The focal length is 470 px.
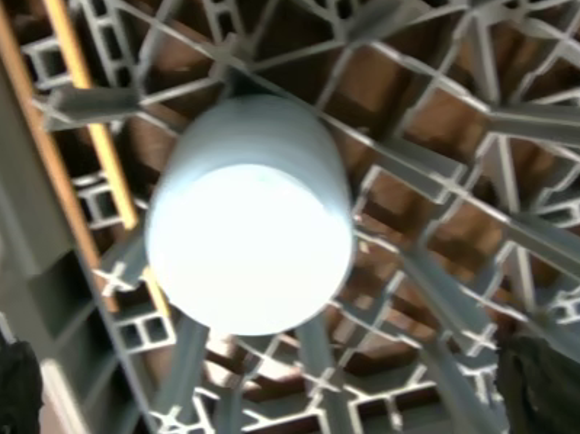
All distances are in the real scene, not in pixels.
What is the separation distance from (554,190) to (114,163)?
0.199m

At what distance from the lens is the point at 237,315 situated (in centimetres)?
13.1

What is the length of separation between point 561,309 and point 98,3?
0.261m

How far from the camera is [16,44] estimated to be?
19.1 centimetres

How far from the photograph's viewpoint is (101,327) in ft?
0.755

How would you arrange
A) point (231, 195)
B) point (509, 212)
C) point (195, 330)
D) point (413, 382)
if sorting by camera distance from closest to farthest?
point (231, 195) → point (195, 330) → point (509, 212) → point (413, 382)

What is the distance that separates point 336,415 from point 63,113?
0.623 ft

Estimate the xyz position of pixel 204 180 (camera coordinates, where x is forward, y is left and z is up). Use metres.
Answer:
(0.120, 0.022, 0.009)

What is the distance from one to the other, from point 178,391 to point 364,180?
119 millimetres

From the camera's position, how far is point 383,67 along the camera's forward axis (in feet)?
0.715

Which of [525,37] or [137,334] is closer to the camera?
[525,37]

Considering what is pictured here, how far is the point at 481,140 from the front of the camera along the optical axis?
0.721 ft

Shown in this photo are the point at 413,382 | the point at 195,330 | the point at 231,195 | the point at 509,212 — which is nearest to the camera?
the point at 231,195

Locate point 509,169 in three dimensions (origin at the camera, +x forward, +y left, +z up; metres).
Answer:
(0.220, -0.099, 0.022)

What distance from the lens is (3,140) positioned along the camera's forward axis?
0.181m

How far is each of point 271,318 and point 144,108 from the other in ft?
0.405

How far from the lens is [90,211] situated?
21.5 cm

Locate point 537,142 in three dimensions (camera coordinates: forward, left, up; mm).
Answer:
(226, -115, 35)

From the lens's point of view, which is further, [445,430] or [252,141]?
[445,430]

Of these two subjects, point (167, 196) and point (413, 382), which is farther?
point (413, 382)

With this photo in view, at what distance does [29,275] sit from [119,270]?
0.061 m

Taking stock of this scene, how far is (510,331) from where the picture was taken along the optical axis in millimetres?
251

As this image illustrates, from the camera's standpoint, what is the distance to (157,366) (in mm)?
252
